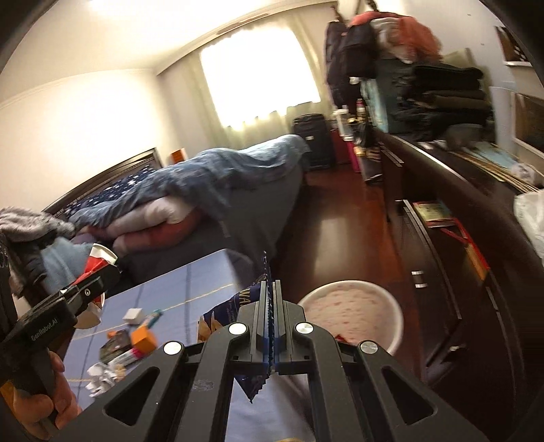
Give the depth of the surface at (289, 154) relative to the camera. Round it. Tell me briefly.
146 cm, roughly.
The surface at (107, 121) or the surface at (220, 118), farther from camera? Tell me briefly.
The surface at (220, 118) lies farther out.
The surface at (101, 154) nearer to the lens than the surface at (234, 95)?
yes
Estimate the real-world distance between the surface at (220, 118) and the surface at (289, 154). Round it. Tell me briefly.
Estimated: 200 cm.
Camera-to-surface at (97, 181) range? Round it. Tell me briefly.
About 175 cm from the camera.
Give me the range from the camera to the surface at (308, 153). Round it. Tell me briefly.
Looks like 244 cm.
